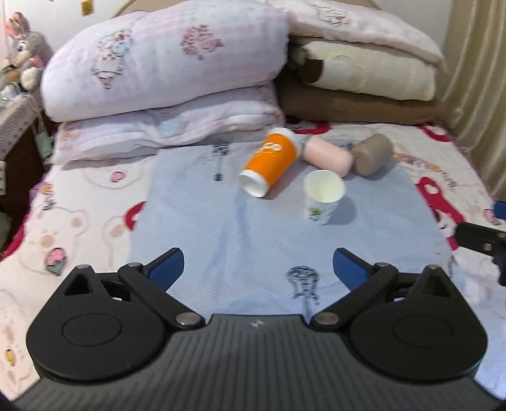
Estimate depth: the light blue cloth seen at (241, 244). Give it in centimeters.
39

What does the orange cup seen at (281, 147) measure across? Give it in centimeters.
7

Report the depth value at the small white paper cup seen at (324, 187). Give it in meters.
0.39

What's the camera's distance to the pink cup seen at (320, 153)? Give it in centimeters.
48

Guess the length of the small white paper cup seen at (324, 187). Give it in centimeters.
9

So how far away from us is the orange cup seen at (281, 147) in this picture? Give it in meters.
0.45

